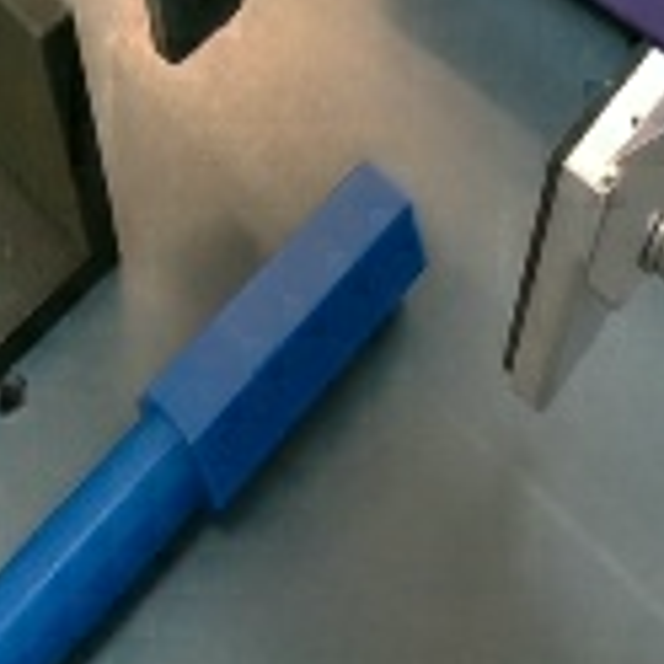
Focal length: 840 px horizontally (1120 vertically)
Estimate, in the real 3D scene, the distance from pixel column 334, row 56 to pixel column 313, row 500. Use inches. approximately 3.5 in
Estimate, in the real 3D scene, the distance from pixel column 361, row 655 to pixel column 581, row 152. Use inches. approximately 2.8 in
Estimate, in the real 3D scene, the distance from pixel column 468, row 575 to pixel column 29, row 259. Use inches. approximately 3.8 in
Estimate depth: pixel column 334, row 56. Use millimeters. approximately 203 mm
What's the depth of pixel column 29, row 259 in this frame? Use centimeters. approximately 16.4 cm
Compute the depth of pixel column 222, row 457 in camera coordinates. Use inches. approximately 5.4 in
